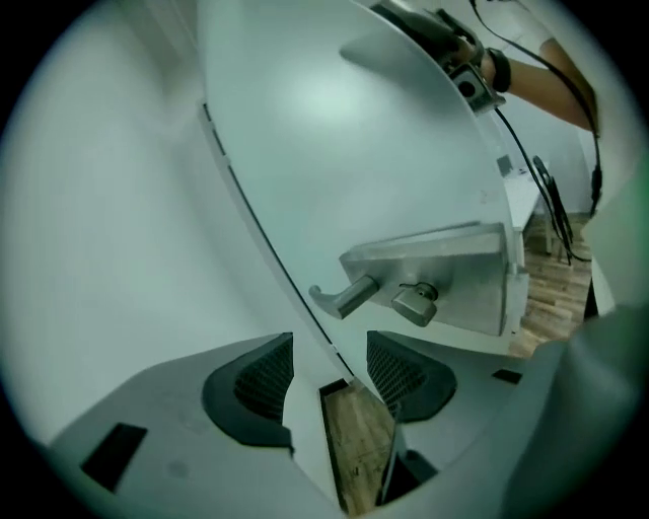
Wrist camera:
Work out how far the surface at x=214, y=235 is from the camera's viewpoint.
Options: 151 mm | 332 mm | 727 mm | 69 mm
727 mm
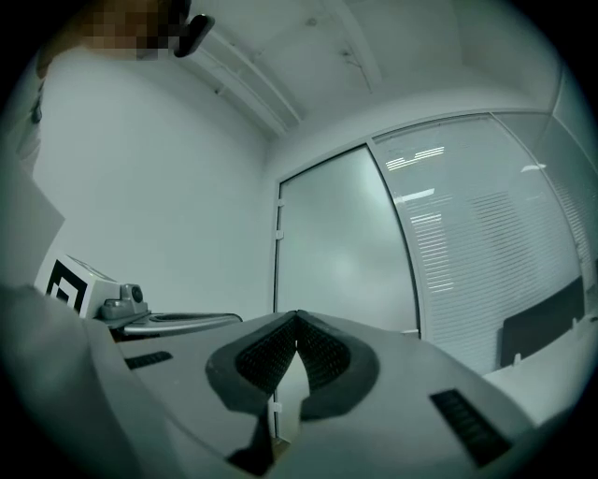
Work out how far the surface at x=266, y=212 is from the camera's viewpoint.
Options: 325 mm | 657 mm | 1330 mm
1330 mm
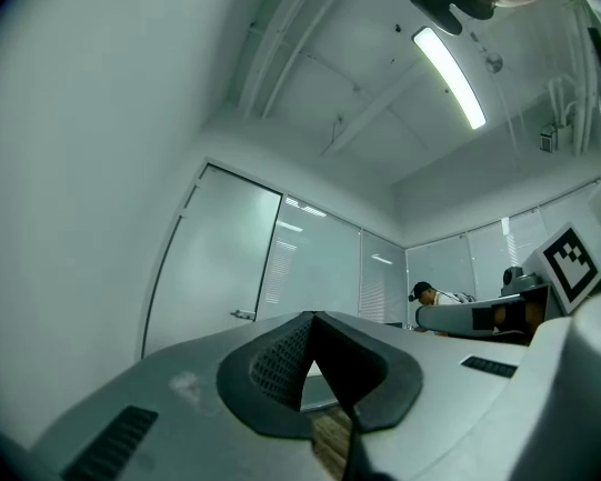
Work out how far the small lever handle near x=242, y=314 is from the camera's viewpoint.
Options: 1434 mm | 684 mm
1434 mm
